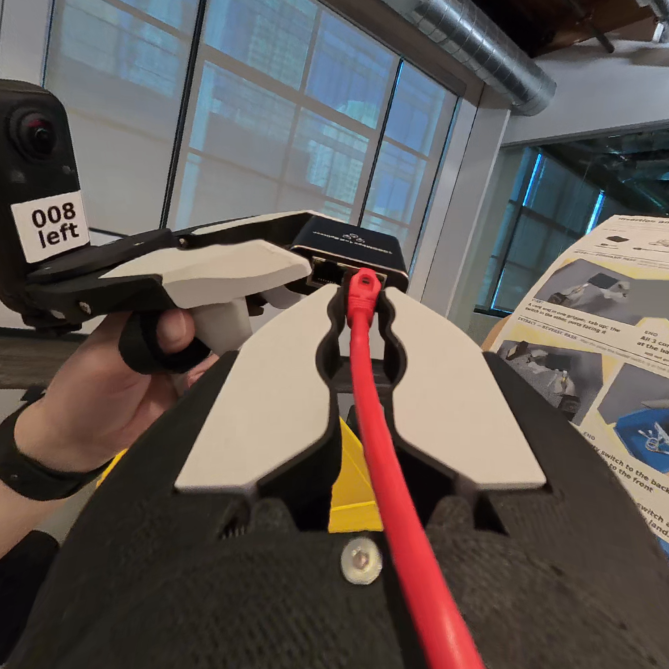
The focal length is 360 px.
When pixel (57, 67) and pixel (64, 384) are compared by camera distance, the farther is pixel (57, 67).
Pixel (223, 166) lies at roughly 2.67 meters from the camera.
Depth-wise, of pixel (300, 324) and pixel (125, 180), the nearer is pixel (300, 324).
The scene depth at pixel (642, 40) is 2.17 meters.
The distance between the camera and pixel (467, 213) comes out to 3.29 meters.
